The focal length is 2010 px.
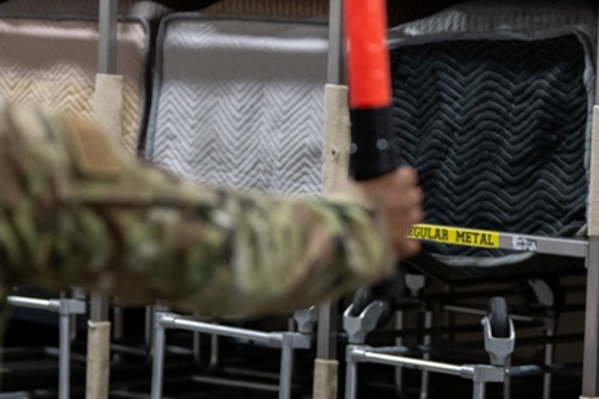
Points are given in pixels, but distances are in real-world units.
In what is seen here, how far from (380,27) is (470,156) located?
4.02m

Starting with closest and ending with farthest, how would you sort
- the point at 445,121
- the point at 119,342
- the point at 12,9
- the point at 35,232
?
the point at 35,232, the point at 445,121, the point at 12,9, the point at 119,342

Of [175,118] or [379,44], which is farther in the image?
[175,118]

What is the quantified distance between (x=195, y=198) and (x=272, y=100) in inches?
188

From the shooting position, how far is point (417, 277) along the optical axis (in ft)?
24.3

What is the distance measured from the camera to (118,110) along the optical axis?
6.98 m

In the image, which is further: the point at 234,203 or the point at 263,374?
the point at 263,374

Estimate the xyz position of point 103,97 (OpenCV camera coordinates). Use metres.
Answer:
(-0.67, -0.35, 6.98)

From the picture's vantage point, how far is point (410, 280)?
737 centimetres

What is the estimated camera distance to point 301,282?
1846 millimetres

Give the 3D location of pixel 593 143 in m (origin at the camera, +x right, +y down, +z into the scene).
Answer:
(0.81, -0.16, 5.54)

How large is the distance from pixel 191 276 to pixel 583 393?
13.0ft

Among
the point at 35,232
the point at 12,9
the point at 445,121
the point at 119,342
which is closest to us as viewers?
the point at 35,232

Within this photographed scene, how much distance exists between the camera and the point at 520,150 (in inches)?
228

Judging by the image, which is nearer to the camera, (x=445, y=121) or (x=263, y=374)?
(x=445, y=121)

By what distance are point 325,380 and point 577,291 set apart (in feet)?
8.74

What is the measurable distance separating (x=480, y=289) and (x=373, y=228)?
611 centimetres

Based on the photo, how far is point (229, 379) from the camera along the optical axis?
28.1 feet

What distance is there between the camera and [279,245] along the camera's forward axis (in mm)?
1827

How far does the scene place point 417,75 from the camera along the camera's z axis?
237 inches

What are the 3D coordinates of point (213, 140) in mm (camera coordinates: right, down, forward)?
(-284, -196, 6710)

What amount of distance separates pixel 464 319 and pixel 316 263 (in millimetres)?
7281

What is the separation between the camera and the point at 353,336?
614 cm
